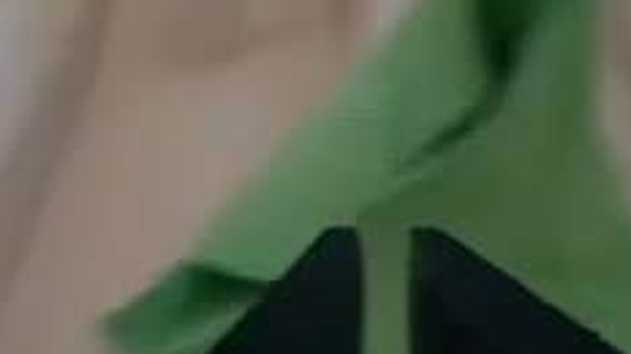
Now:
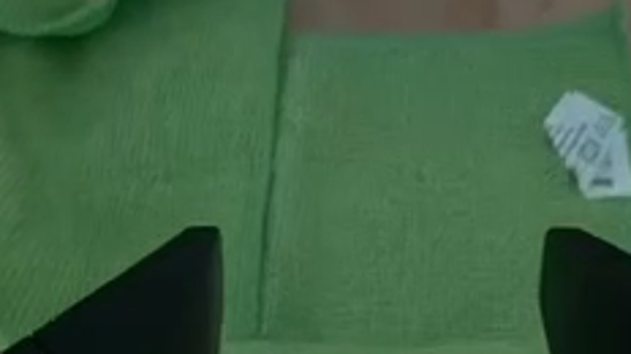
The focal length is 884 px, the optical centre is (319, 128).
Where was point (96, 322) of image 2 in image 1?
on the gripper
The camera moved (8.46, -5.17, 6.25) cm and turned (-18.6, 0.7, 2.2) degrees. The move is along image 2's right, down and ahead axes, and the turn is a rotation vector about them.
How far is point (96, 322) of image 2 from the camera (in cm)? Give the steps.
In image 1: it moves with the camera, so can't triangulate
Estimated depth ≈ 7.7 cm
